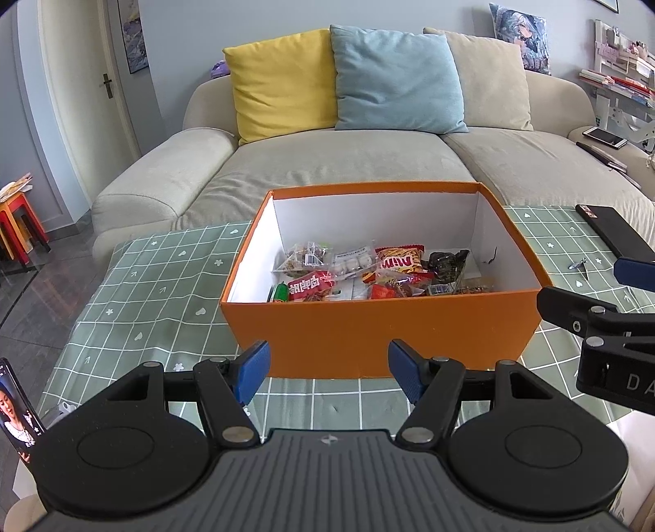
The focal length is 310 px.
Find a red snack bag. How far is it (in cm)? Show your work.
Location: (303, 289)
Endpoints: (288, 297), (331, 278)
Span in pixels = sqrt((331 - 288)^2 + (297 - 278)^2) = 47 px
Physical span ≈ 6.0 cm
Distance = focal length * physical span / span in pixels = 310 * 6.0 / 47 = 39.6 cm
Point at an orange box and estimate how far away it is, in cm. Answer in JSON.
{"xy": [315, 339], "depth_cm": 25.3}
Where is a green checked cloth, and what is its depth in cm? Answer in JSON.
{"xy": [155, 303], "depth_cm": 40.8}
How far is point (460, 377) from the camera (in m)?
0.085
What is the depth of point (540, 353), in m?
0.282
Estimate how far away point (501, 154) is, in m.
0.704
